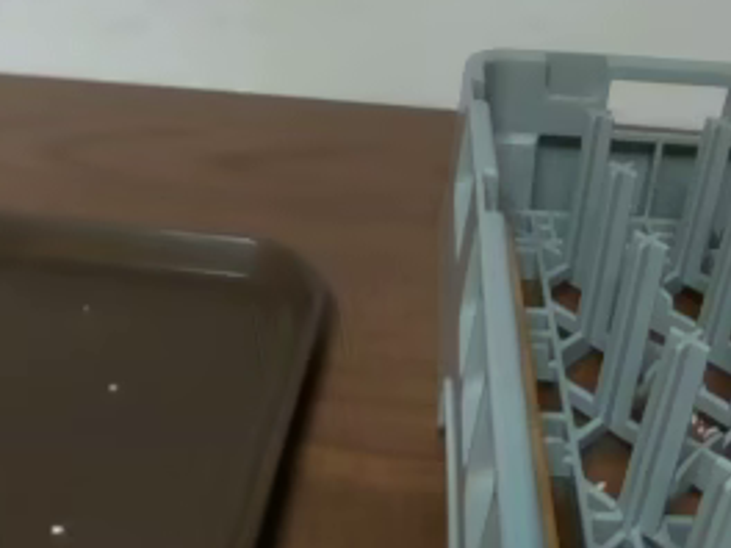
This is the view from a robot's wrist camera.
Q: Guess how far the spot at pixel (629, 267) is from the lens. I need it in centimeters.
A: approximately 31.0 centimeters
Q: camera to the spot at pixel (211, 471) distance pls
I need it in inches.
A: approximately 12.8 inches
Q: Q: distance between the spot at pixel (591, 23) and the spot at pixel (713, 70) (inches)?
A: approximately 6.5 inches
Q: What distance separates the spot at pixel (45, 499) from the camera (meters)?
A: approximately 0.314 meters
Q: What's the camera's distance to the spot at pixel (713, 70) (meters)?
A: approximately 0.422 meters
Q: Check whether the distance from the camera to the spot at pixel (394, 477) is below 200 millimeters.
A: no
